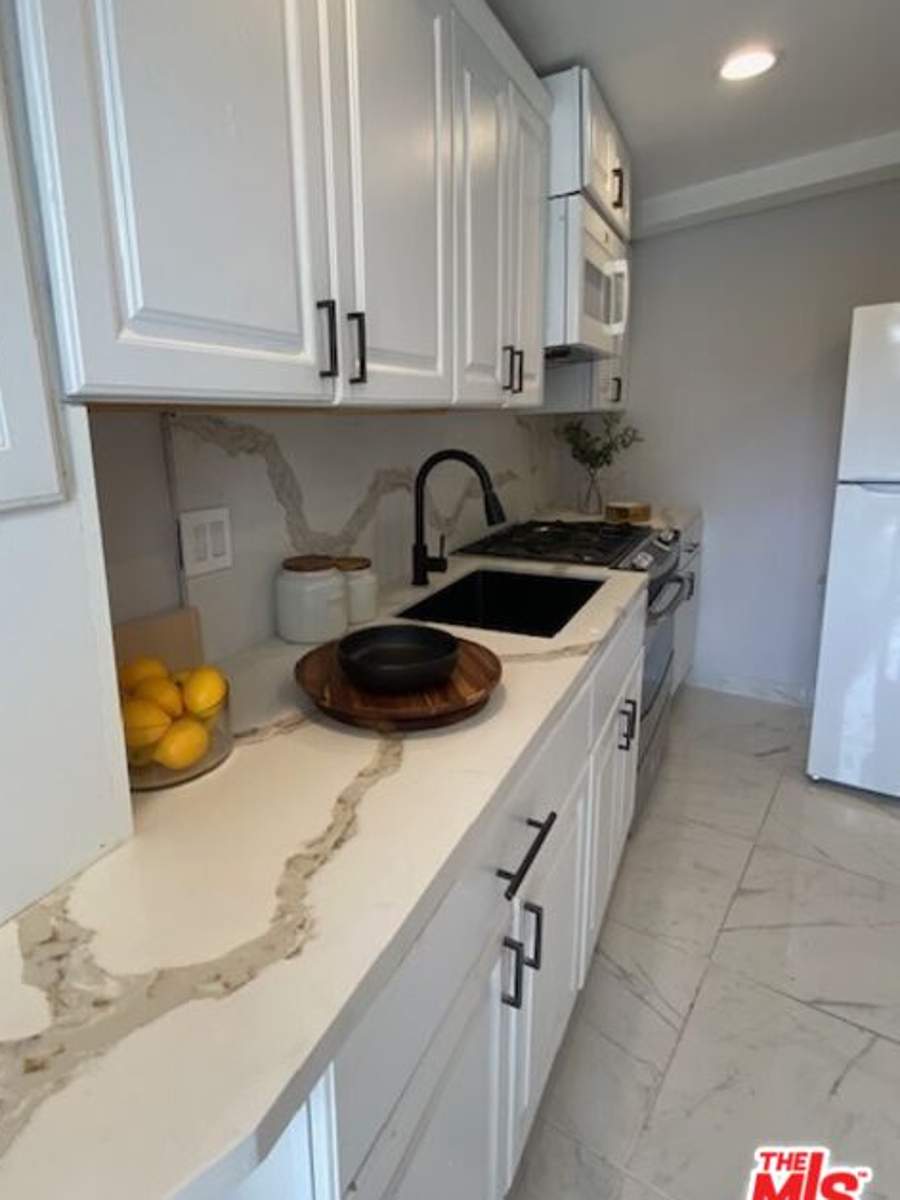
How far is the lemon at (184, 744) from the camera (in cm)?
77.2
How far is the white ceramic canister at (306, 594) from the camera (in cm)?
123.7
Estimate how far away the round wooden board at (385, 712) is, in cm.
93.9
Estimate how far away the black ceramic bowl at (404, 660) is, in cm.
103.5
